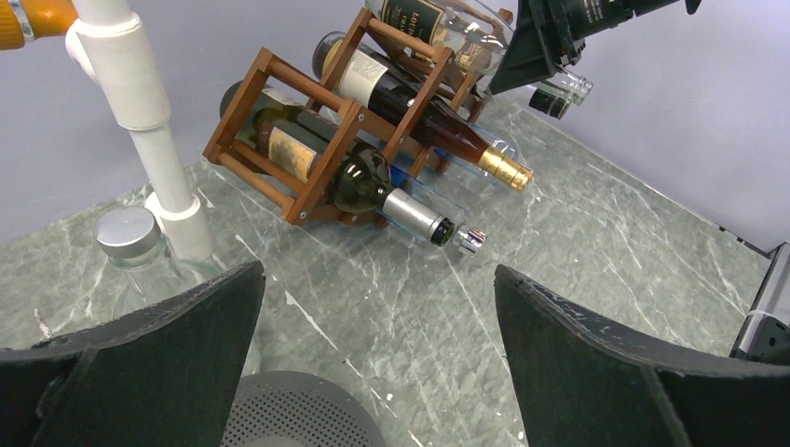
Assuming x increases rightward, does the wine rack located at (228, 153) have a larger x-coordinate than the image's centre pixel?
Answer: no
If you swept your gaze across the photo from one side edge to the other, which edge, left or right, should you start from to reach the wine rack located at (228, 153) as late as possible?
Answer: right
